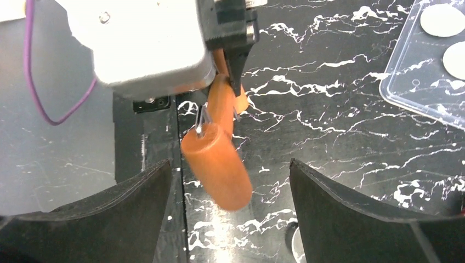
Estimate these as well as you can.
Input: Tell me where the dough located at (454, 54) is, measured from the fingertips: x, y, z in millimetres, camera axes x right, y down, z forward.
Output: (355, -142, 220)
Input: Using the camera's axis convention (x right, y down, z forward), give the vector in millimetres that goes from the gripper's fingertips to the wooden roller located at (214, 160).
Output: (-3, -3, -17)
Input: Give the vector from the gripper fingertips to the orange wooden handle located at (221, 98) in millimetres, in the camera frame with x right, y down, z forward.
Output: (-2, -48, 53)
